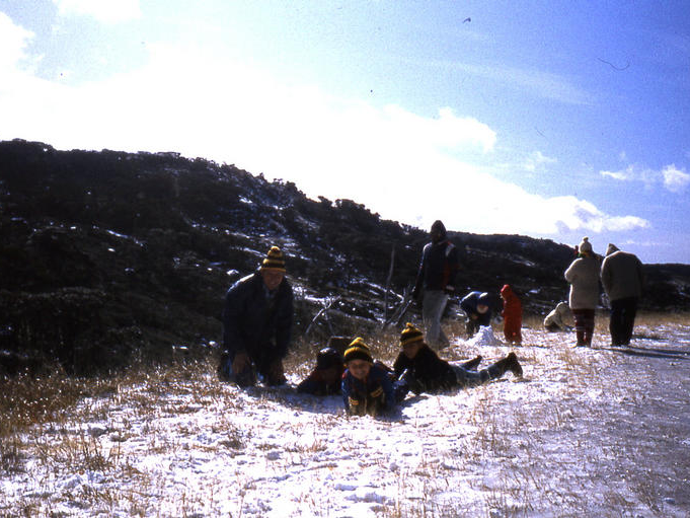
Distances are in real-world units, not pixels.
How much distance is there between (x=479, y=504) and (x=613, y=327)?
735 centimetres

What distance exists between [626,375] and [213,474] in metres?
4.56

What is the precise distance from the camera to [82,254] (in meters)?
26.9

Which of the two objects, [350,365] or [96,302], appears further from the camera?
[96,302]

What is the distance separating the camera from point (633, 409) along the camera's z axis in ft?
13.8

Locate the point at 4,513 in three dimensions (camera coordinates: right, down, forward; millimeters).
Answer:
(-1572, 1175, 2530)

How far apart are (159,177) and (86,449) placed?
4877 cm

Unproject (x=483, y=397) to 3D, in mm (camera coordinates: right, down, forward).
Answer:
(1263, 1263, 4936)

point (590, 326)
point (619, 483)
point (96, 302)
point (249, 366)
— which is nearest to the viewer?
point (619, 483)

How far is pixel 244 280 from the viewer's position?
6.36m

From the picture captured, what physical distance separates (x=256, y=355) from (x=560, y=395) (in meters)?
3.41

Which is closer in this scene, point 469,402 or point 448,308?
point 469,402

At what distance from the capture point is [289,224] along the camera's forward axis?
51.0 m

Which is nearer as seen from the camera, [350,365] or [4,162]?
[350,365]

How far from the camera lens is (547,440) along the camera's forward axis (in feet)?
11.4

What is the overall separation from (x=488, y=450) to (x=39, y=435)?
10.4 ft

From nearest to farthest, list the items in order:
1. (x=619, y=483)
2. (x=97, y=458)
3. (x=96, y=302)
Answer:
(x=619, y=483) → (x=97, y=458) → (x=96, y=302)

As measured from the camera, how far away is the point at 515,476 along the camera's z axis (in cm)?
282

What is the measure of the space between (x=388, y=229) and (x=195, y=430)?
51.3 meters

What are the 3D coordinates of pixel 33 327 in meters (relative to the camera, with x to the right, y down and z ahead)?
(-10.70, 2.37, 18.83)

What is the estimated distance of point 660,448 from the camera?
3205 mm

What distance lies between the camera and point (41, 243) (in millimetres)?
25680

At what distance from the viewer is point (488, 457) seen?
3200 millimetres
